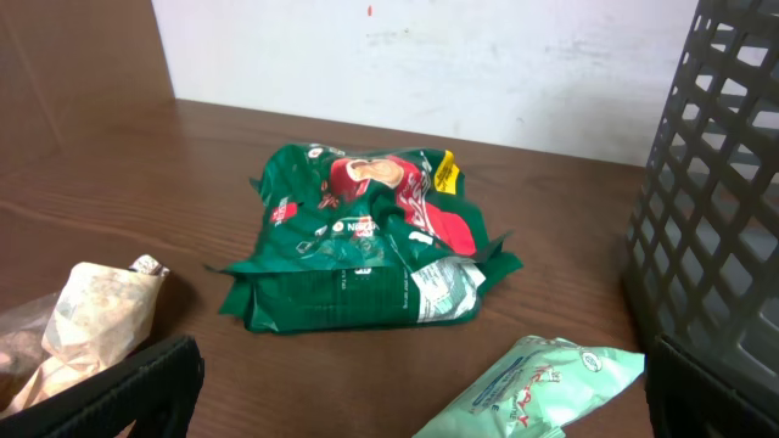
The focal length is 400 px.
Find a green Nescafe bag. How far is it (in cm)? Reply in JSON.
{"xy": [364, 237], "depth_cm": 27.6}
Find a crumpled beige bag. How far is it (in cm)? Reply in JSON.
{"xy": [90, 309], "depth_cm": 22.5}
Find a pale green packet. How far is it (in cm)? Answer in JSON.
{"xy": [534, 389], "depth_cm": 20.9}
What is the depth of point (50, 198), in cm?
43.6
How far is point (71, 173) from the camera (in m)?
0.483
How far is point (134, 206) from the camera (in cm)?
43.0
